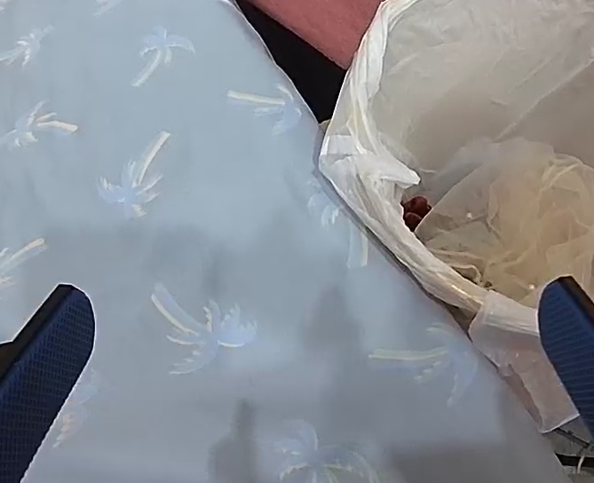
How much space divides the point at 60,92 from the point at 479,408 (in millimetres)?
301

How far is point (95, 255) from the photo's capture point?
10.54 inches

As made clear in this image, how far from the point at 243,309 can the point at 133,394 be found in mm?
65

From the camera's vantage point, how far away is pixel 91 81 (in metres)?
0.322

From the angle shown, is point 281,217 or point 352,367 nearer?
point 352,367

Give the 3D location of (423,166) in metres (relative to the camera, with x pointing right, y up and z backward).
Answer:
(0.105, 0.061, -0.442)

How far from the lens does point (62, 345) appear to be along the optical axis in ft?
0.309

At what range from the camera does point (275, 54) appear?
2.020 ft

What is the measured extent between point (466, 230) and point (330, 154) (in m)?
0.178

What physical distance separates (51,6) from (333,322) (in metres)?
0.322

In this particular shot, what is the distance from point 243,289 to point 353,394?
0.070 meters

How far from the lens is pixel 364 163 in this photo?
0.249 metres

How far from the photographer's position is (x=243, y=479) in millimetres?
214

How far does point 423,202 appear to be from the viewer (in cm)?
42.9

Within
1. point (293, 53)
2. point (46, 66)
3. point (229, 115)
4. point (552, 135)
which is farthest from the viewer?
point (293, 53)

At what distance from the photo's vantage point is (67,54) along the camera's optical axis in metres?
0.337

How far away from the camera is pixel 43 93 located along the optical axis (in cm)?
32.4

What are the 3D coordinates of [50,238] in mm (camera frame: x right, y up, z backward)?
(-133, -3, -275)

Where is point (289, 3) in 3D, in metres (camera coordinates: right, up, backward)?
(-0.009, 0.247, -0.532)

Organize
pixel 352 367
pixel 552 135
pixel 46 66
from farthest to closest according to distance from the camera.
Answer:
pixel 552 135, pixel 46 66, pixel 352 367

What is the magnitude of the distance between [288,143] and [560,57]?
0.735 ft

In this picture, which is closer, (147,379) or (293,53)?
(147,379)

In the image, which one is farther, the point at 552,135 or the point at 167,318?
the point at 552,135
